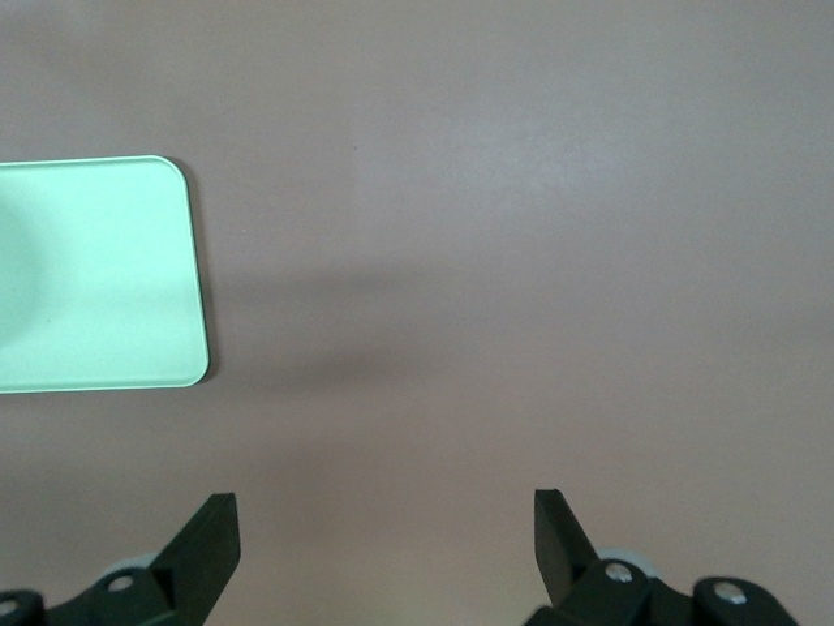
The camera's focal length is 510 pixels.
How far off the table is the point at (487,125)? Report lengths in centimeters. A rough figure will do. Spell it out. Zero centimetres
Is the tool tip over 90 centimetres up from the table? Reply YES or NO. NO
